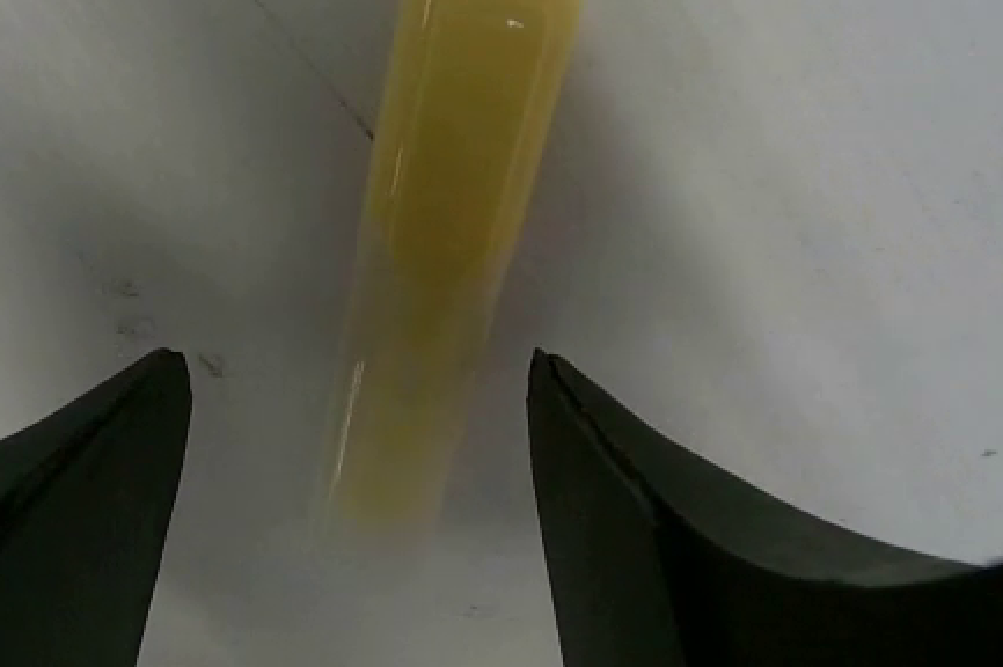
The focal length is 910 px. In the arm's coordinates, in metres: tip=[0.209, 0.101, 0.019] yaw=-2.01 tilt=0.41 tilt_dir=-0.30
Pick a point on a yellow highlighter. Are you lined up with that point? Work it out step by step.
Yellow highlighter: at (489, 15)
Going straight down, the gripper lands at: (358, 361)
Gap right in the picture ≈ 0.018 m
Gap up in the picture ≈ 0.059 m
Picture right, in the arm's axes = (cos(yaw), sin(yaw)) = (cos(-2.01), sin(-2.01)) = (-0.425, -0.905)
Picture up, in the arm's axes = (-sin(yaw), cos(yaw)) = (0.905, -0.425)
Move = gap right * picture right + gap up * picture up = 0.018 * (-0.425, -0.905) + 0.059 * (0.905, -0.425) = (0.046, -0.041) m
Target = tip + move = (0.209, 0.101) + (0.046, -0.041) = (0.255, 0.060) m
Length of the move = sqrt(0.046^2 + (-0.041)^2) = 0.062 m
Lined up (within 0.02 m)? 0.062 >= 0.02, so no
